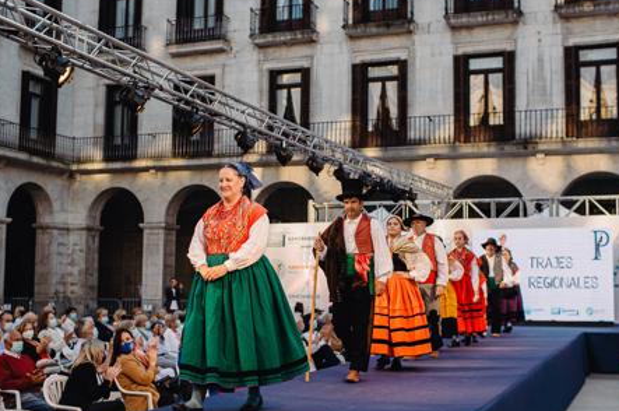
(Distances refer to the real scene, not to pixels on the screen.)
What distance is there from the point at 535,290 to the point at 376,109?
787 cm

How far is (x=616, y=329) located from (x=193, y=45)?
14.7 m

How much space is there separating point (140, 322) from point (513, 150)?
11.6 meters

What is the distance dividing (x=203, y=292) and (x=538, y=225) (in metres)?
12.8

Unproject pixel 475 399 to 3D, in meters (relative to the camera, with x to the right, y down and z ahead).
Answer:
(1.05, 1.22, 5.12)

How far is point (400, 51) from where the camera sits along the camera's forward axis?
21.9m

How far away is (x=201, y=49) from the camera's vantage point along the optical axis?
933 inches

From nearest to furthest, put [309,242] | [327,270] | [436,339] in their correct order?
[327,270]
[436,339]
[309,242]

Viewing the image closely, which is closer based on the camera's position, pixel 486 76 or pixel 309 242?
pixel 309 242

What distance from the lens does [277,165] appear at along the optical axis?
889 inches

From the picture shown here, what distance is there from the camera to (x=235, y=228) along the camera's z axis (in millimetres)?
4794

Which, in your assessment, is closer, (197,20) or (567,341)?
(567,341)

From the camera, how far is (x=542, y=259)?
1594 cm

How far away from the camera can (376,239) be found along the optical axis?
22.0ft

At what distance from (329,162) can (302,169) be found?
6551 millimetres

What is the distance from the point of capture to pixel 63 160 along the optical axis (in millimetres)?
24724

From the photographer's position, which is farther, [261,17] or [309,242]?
[261,17]

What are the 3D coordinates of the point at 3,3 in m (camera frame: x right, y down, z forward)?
(-3.56, -2.34, 9.55)

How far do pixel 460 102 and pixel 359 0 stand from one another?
405cm

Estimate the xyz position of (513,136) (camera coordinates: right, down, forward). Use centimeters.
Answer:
(513, -174, 2048)

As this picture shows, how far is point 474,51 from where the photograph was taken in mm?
21167

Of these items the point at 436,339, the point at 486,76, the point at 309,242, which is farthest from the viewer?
the point at 486,76

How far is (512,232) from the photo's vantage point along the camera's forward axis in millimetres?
16031
